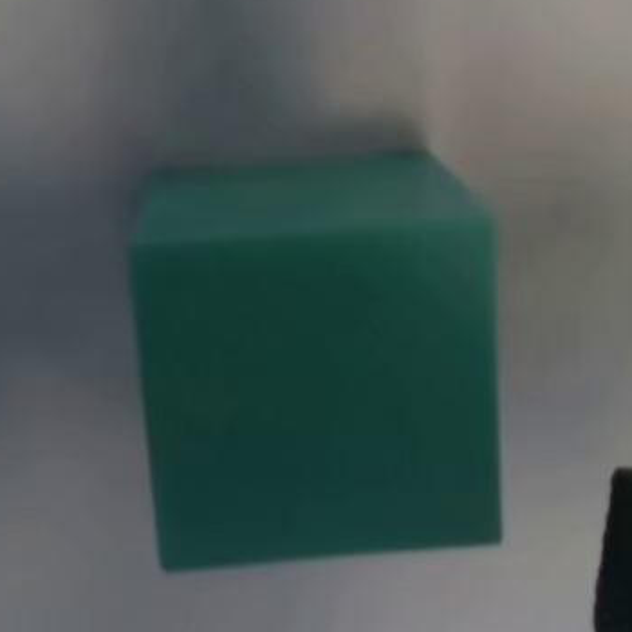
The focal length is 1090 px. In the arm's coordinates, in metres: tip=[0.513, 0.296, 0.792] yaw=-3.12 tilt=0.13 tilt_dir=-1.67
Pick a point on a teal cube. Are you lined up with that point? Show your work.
Teal cube: at (316, 297)
Where the gripper would land: (278, 505)
Error right in the picture ≈ 0.005 m
Error up in the picture ≈ 0.024 m
Picture right, in the arm's axes = (cos(yaw), sin(yaw)) = (cos(-3.12), sin(-3.12)) = (-1.000, -0.022)
Picture up, in the arm's axes = (-sin(yaw), cos(yaw)) = (0.022, -1.000)
Move = error right * picture right + error up * picture up = 0.005 * (-1.000, -0.022) + 0.024 * (0.022, -1.000) = (-0.004, -0.024) m
Target = tip + move = (0.513, 0.296) + (-0.004, -0.024) = (0.509, 0.272) m
Length of the move = sqrt((-0.004)^2 + (-0.024)^2) = 0.024 m
Lined up (within 0.02 m)? 0.024 >= 0.02, so no
